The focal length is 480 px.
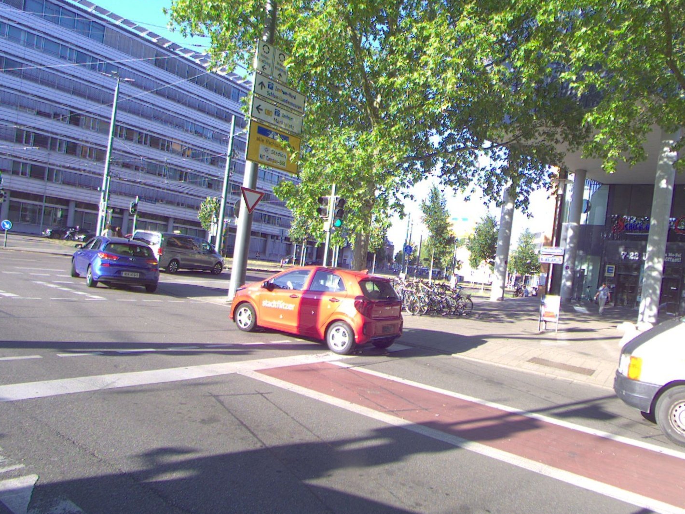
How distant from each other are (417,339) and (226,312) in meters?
5.02

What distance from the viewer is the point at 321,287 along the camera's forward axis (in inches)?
358

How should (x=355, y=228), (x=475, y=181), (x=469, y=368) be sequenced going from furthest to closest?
1. (x=475, y=181)
2. (x=355, y=228)
3. (x=469, y=368)

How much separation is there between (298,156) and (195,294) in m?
5.52

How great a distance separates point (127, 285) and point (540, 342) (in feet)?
38.7

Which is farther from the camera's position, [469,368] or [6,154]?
[6,154]

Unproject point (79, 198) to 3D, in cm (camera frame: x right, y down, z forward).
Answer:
(-2994, -643, 5839)

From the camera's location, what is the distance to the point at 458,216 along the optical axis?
48994mm

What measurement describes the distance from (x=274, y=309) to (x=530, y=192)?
13.8 meters

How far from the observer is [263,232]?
262 ft

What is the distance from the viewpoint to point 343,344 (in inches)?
332

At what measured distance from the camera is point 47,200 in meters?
57.4

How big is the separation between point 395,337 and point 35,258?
19.2 m

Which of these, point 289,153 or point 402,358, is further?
point 289,153

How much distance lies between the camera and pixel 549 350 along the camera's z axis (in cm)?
1068

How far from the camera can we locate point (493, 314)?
820 inches

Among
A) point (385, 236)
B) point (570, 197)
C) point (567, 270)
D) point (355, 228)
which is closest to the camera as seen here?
point (355, 228)

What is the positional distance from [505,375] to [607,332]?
42.5ft

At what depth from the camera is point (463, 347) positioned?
411 inches

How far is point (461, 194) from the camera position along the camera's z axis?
17619 mm

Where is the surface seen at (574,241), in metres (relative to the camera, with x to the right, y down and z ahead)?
(16.99, -1.15, 33.39)

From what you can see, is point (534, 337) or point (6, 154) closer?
point (534, 337)

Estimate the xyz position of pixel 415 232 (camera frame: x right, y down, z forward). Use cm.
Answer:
(821, -256, 5262)
